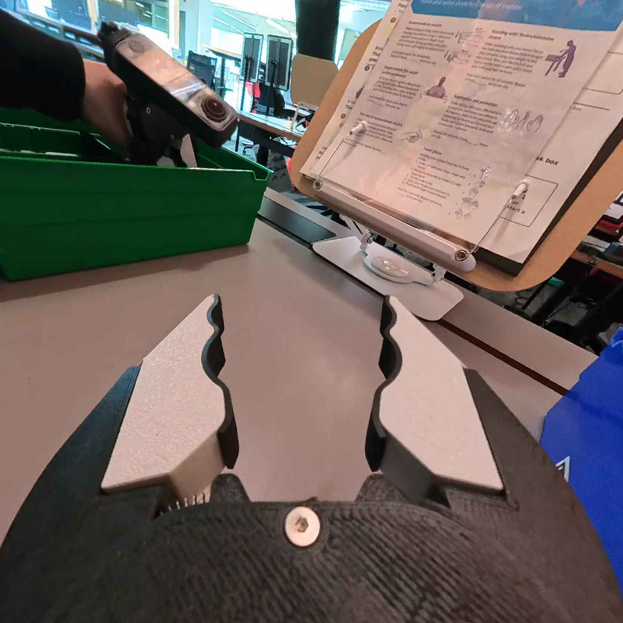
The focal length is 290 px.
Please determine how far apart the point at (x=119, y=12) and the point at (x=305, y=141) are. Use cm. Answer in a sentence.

The vector from the point at (x=119, y=12) to the point at (x=305, y=141) has a length of 700.4 centimetres.

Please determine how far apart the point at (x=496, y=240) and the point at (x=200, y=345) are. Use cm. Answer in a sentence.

The vector from the point at (x=496, y=240) to the point at (x=200, y=345) has a length of 31.4 centimetres.

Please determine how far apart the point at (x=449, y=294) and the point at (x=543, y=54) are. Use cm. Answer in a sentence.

The vector from the point at (x=449, y=294) to the point at (x=543, y=54) has a length of 28.4 centimetres.

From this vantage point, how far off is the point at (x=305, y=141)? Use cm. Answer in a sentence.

The z-distance from the camera to the point at (x=305, y=141) is 41.0 centimetres.

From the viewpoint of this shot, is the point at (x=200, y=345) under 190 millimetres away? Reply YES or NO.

YES

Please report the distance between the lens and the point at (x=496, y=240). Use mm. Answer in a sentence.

The z-distance from the camera to the point at (x=496, y=240) is 303 millimetres.

